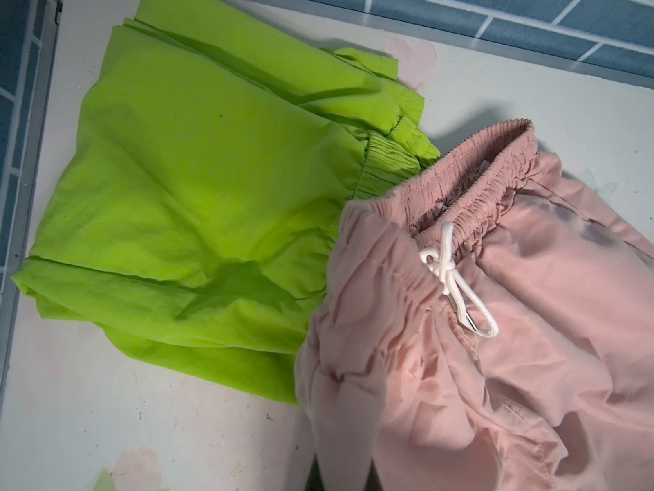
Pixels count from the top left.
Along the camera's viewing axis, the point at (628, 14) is 9.9in out.
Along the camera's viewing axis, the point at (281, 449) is 9.4in out.
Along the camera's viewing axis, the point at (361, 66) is 10.0in out.
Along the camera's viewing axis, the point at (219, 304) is 7.8in out.
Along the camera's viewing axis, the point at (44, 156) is 10.1in out.
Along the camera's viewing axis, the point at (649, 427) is 7.9in out.
